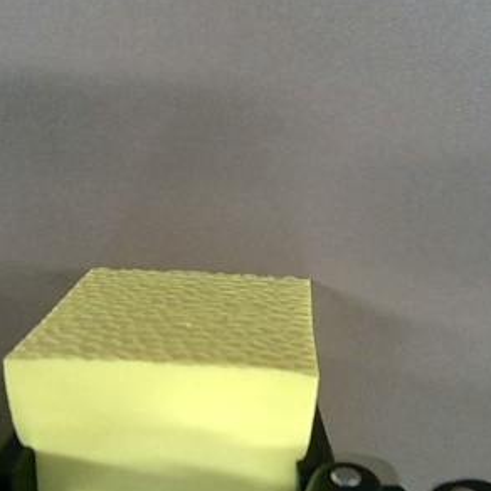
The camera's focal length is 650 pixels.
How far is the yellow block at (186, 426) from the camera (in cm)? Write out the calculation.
Real size ≈ 5.6 cm
Opposite edges: (15, 426), (310, 426)
Apparent size = 310 - 15 = 295 px
Depth = focal length × real size / apparent size = 650 × 5.6 / 295 = 12.3 cm
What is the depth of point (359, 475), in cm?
11.4
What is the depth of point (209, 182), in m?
0.172
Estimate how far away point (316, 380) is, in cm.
11.8
